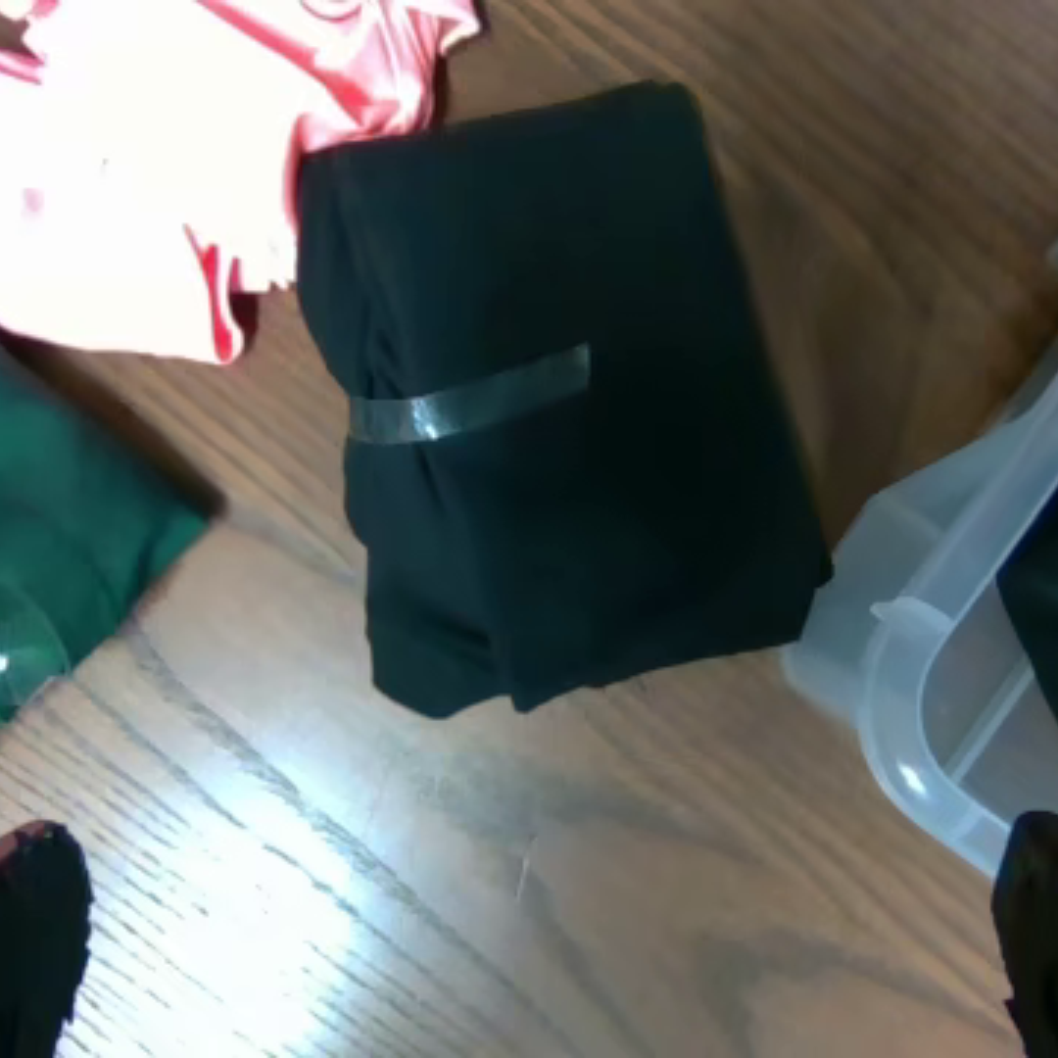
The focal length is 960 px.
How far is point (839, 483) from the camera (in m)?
0.318
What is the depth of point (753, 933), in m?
0.309
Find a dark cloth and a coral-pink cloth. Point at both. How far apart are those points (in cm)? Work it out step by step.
Dark cloth: at (589, 533), depth ≈ 26.7 cm
Coral-pink cloth: at (107, 148), depth ≈ 28.6 cm
Difference in the image plane ≈ 18.5 cm
Depth difference = 28.6 - 26.7 = 1.9 cm
Total distance = √(difference in the image plane² + depth difference²) = √(18.5² + 1.9²) = 18.6 cm
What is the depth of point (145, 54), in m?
0.273
